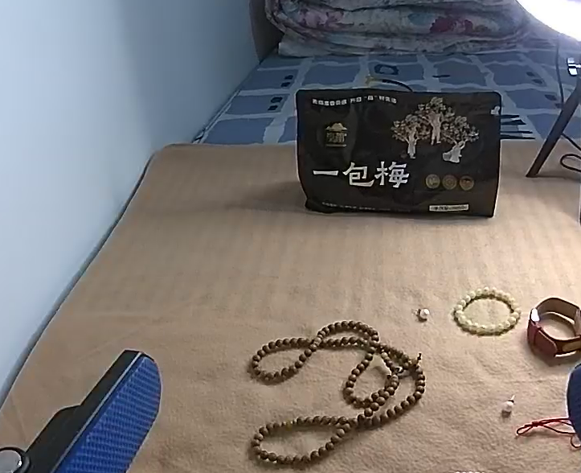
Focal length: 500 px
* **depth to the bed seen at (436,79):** 103.6 centimetres
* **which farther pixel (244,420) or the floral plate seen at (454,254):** floral plate not visible
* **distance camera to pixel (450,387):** 37.0 centimetres
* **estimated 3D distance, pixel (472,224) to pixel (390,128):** 14.9 centimetres
